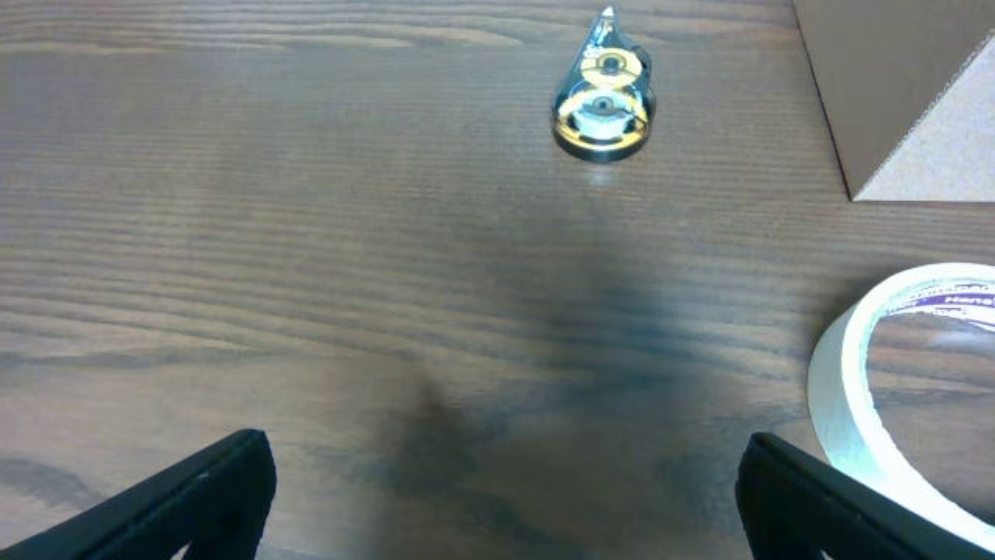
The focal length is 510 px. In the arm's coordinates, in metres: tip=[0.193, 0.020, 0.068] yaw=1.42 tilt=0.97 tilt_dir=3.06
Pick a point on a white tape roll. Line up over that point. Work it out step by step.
White tape roll: pixel (949, 290)
Going straight down, the gripper lands at: (520, 502)
Error right in the image: about 0.145 m
Error up in the image: about 0.064 m
Image right, in the arm's axes = (cos(yaw), sin(yaw)) = (cos(1.42), sin(1.42)) = (0.150, 0.989)
Image up, in the arm's axes = (-sin(yaw), cos(yaw)) = (-0.989, 0.150)
Move = error right * image right + error up * image up = 0.145 * (0.150, 0.989) + 0.064 * (-0.989, 0.150) = (-0.042, 0.153) m
Target = tip + move = (0.193, 0.020) + (-0.042, 0.153) = (0.151, 0.173) m
Distance to move = sqrt((-0.042)^2 + 0.153^2) = 0.159 m
Lined up to begin with (within 0.02 m)? 0.159 >= 0.02, so no
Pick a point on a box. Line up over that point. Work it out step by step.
Box: pixel (899, 52)
Going straight down, the gripper lands at: (520, 502)
Error right in the image: about 0.134 m
Error up in the image: about 0.138 m
Image right, in the arm's axes = (cos(yaw), sin(yaw)) = (cos(1.42), sin(1.42)) = (0.150, 0.989)
Image up, in the arm's axes = (-sin(yaw), cos(yaw)) = (-0.989, 0.150)
Move = error right * image right + error up * image up = 0.134 * (0.150, 0.989) + 0.138 * (-0.989, 0.150) = (-0.116, 0.153) m
Target = tip + move = (0.193, 0.020) + (-0.116, 0.153) = (0.077, 0.173) m
Distance to move = sqrt((-0.116)^2 + 0.153^2) = 0.192 m
Lined up to begin with (within 0.02 m)? 0.192 >= 0.02, so no
